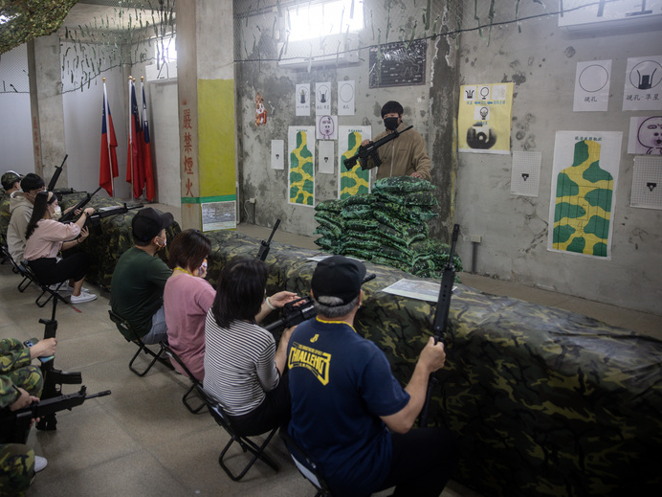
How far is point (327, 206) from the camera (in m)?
4.832
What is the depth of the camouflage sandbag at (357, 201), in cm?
446.9
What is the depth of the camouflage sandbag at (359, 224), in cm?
435.4
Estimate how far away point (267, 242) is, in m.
3.684
